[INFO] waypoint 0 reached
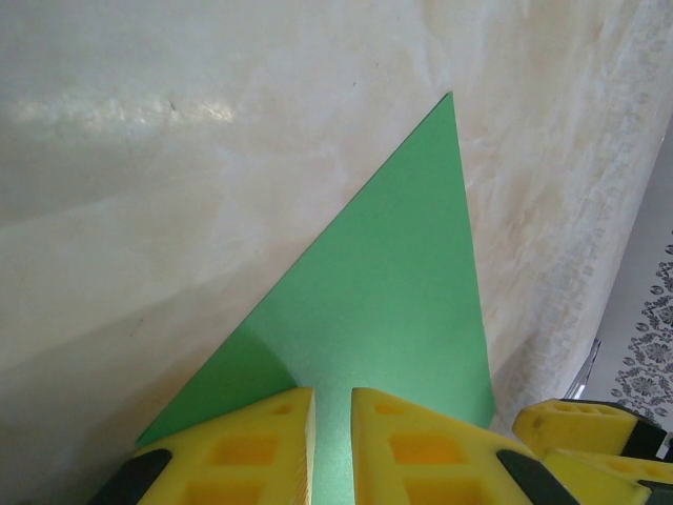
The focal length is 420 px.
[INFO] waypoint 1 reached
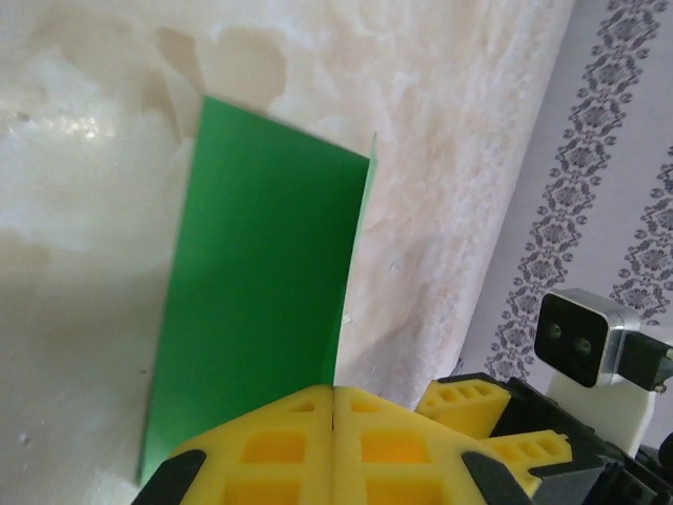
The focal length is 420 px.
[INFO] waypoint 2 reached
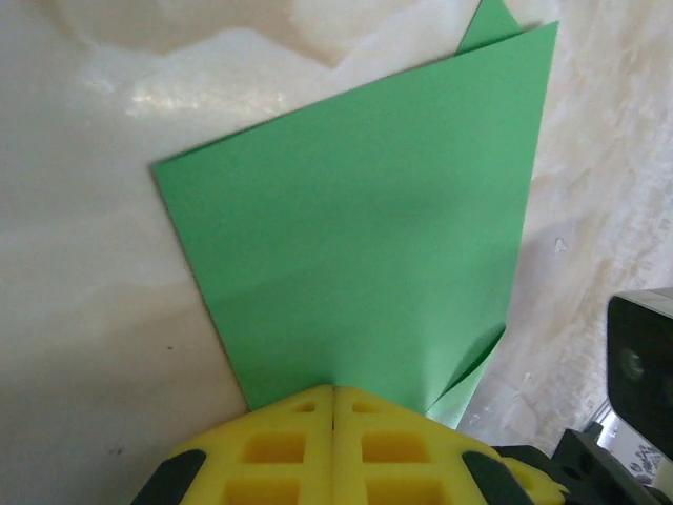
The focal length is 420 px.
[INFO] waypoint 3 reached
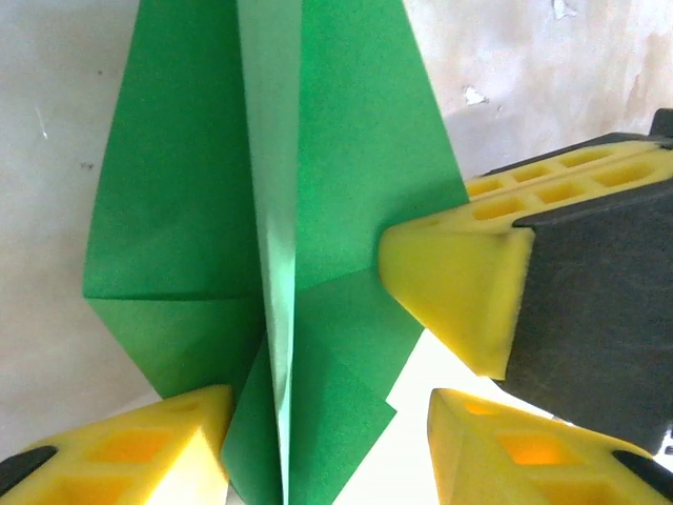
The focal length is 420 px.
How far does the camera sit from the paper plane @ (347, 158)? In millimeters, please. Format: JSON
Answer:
{"result_mm": 86}
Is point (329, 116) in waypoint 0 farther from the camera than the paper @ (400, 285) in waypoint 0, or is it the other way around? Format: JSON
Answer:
{"result": "paper @ (400, 285) in waypoint 0"}
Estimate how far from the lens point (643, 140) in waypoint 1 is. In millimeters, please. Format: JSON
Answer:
{"result_mm": 572}
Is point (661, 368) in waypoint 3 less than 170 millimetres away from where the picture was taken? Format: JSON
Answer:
{"result": true}
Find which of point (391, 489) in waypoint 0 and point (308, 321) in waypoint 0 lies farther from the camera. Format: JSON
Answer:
{"result": "point (308, 321) in waypoint 0"}
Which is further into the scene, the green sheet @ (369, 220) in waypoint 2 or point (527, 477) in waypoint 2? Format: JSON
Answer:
{"result": "point (527, 477) in waypoint 2"}
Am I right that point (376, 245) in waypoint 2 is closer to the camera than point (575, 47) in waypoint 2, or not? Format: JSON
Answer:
{"result": true}
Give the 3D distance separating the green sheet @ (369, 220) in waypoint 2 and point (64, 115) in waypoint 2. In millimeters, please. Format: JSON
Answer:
{"result_mm": 52}
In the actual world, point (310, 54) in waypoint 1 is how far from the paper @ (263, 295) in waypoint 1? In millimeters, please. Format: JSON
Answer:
{"result_mm": 71}
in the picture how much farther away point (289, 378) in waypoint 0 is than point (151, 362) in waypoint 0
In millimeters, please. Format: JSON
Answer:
{"result_mm": 26}
